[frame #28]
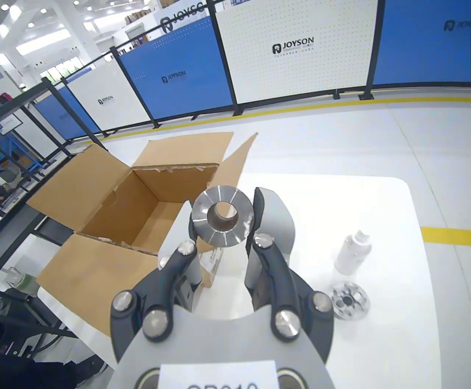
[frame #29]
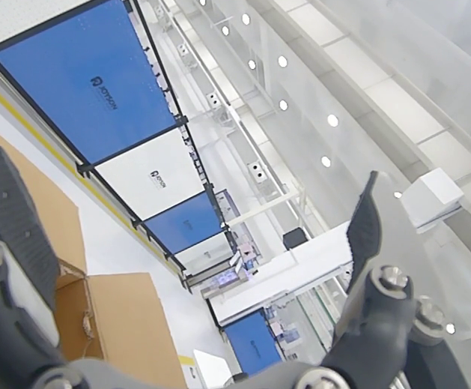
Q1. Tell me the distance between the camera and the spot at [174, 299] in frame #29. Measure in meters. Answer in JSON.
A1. {"value_m": 4.79}

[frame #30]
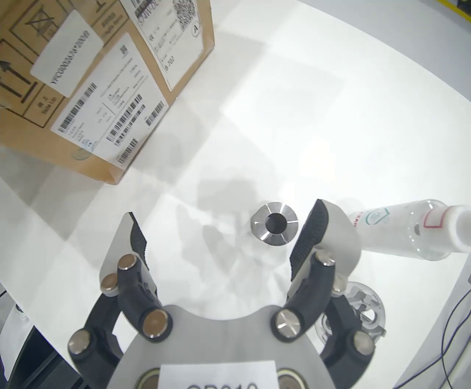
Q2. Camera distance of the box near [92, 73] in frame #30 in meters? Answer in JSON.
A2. {"value_m": 0.13}

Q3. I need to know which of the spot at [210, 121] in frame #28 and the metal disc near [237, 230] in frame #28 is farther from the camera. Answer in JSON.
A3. {"value": "spot at [210, 121] in frame #28"}

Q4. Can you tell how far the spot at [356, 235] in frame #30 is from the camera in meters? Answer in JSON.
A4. {"value_m": 0.08}

